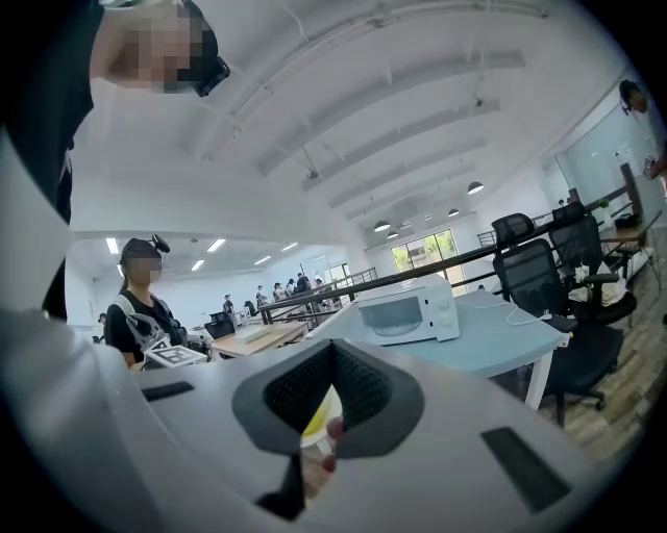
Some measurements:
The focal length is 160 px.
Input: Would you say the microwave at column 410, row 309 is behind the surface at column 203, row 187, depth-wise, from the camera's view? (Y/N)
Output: N
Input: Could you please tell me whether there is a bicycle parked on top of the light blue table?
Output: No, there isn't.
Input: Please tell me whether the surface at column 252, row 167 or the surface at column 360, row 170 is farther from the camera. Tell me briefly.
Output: Probably the surface at column 360, row 170.
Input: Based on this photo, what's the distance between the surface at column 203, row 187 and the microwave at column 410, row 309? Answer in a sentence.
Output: I get 306 cm.
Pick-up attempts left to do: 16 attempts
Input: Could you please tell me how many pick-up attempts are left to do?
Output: There are 16 attempts left to do.
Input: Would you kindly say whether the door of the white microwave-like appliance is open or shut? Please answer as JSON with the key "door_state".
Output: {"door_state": "shut"}
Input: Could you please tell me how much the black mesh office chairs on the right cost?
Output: Can't tell from the photo.
